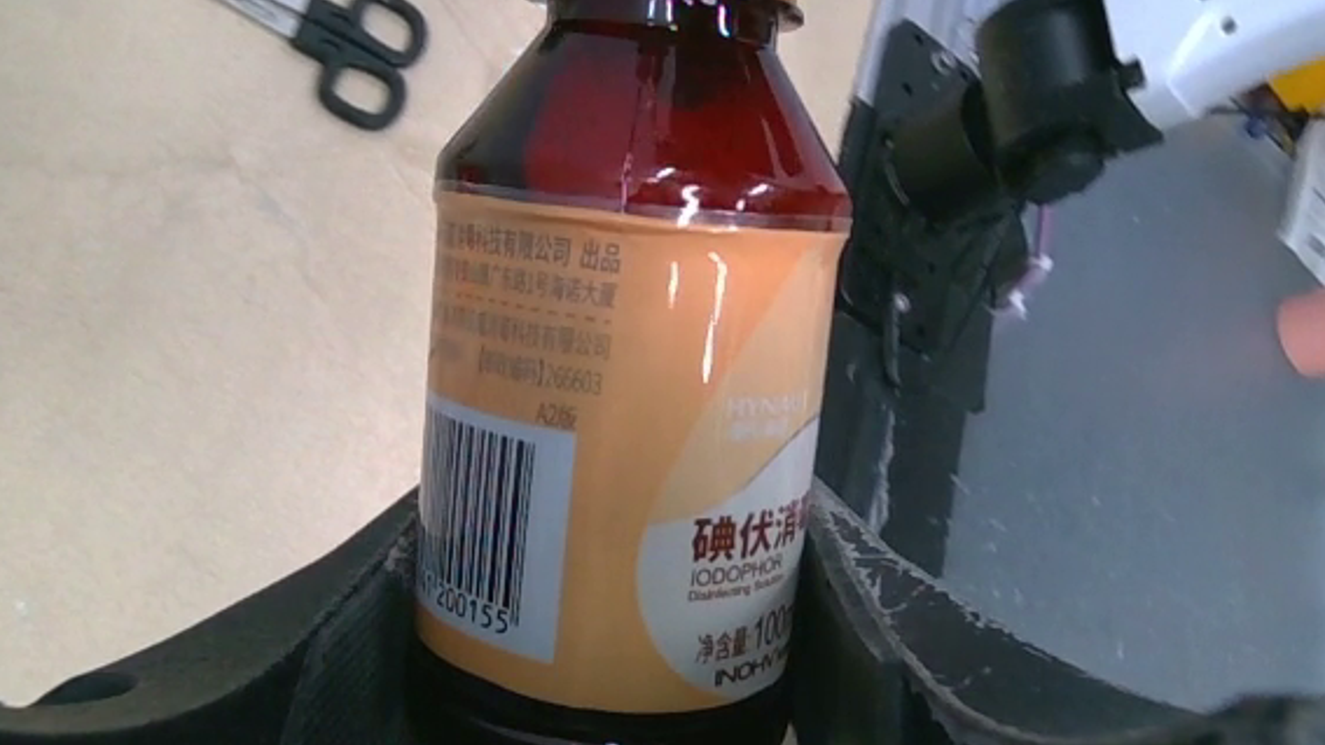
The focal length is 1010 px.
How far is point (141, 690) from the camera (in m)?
0.074
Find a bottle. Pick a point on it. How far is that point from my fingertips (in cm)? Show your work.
Where the fingertips would meet: at (628, 497), depth ≈ 14.8 cm
Bottle: at (641, 190), depth ≈ 9.3 cm
Forward = object depth - fingertip depth = 9.3 - 14.8 = -5.5 cm
Right of the fingertips ≈ 0.4 cm
Down from the fingertips ≈ -3.8 cm
Distance = sqrt(forward^2 + right^2 + down^2) = sqrt((-5.5)^2 + 0.4^2 + (-3.8)^2) = 6.7 cm
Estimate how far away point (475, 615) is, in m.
0.103
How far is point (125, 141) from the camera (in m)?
0.339
